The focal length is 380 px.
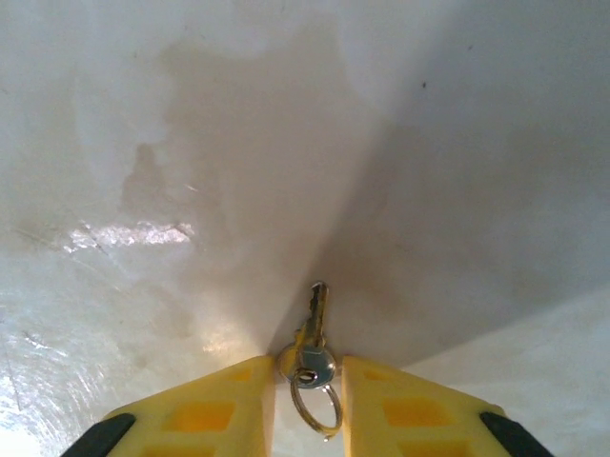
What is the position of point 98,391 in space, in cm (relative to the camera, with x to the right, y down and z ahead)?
(-5.3, 4.1, 9.5)

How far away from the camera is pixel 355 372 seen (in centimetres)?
7.9

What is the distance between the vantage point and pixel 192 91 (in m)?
0.06

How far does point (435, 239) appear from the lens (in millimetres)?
75

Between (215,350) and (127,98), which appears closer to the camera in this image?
(127,98)

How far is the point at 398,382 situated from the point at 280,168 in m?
0.05

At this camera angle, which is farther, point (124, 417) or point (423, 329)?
point (423, 329)

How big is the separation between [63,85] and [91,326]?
0.05 m

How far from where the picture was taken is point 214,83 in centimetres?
6.2

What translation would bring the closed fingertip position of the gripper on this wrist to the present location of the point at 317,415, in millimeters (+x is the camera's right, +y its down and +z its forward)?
(3, 13, 5)

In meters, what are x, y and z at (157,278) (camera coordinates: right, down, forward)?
(-0.031, 0.010, 0.079)

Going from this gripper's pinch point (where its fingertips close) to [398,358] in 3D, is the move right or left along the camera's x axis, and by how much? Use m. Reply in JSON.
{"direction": "right", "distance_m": 0.022}

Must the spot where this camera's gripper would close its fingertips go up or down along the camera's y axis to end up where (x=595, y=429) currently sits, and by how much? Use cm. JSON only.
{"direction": "down", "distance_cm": 1.8}

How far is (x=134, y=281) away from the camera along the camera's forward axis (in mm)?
80

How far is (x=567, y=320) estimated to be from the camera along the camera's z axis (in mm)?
84

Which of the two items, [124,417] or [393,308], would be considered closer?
[124,417]

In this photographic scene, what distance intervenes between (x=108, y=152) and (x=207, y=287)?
0.03 meters

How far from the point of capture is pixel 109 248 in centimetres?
7.6

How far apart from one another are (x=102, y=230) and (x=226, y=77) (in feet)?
0.13

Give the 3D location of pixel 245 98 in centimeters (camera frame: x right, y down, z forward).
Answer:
(-1.0, -2.3, 6.3)

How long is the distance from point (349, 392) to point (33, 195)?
0.07 metres

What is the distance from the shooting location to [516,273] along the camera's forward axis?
0.257 ft

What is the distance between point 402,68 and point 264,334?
0.06 m

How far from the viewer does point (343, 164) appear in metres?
0.07

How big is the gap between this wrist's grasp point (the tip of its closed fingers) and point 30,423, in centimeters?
7.7
